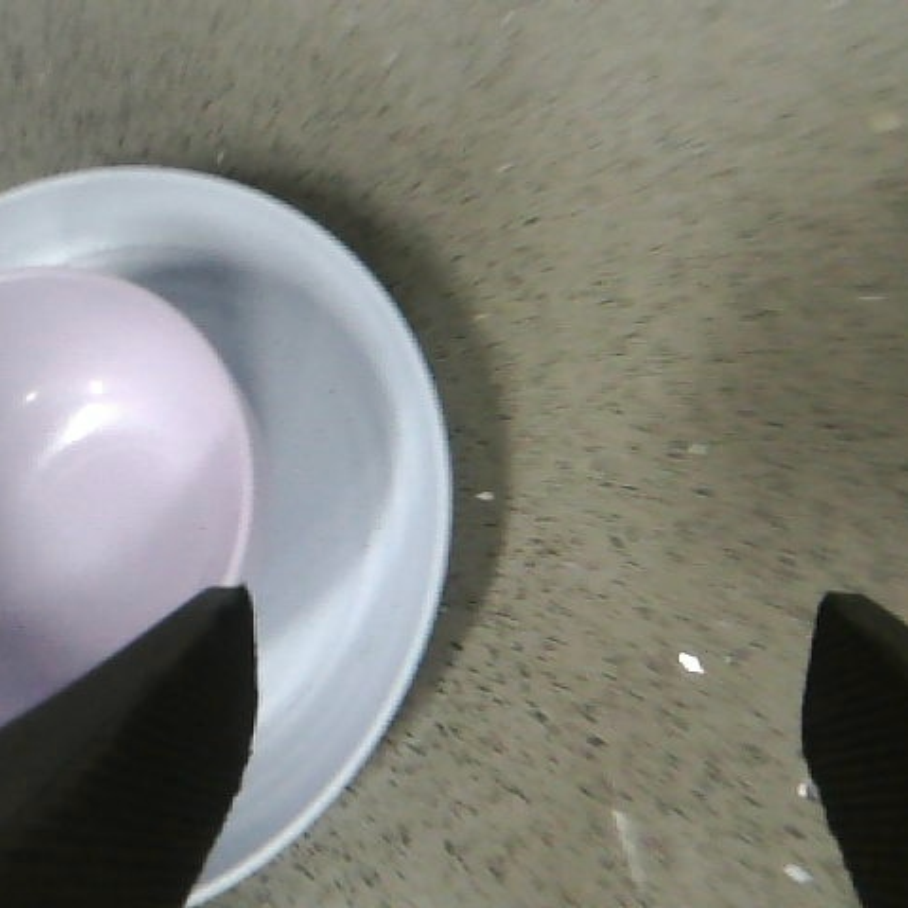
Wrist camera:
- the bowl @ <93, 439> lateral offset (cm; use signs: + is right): -14
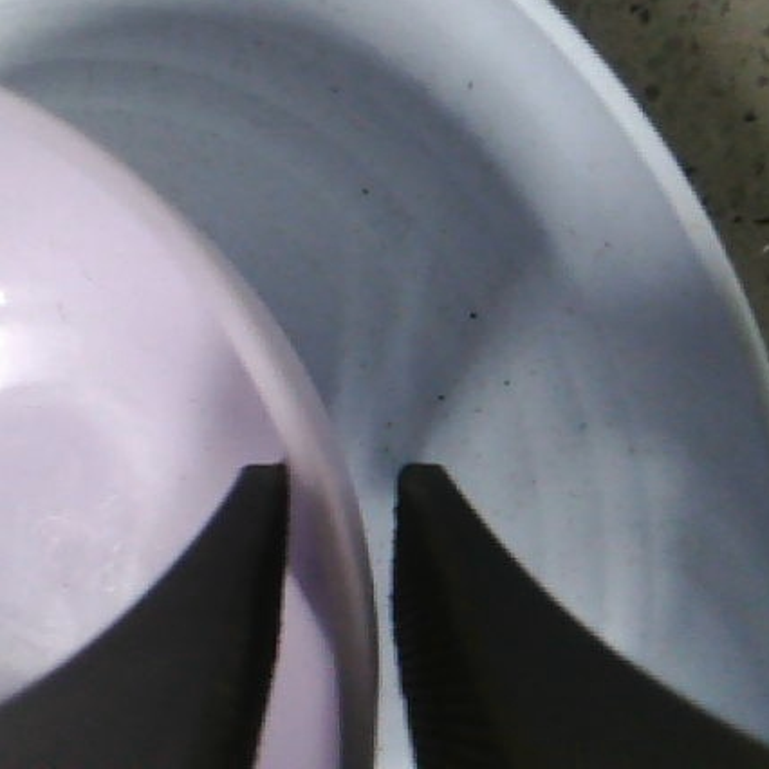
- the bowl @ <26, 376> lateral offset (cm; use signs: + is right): -5
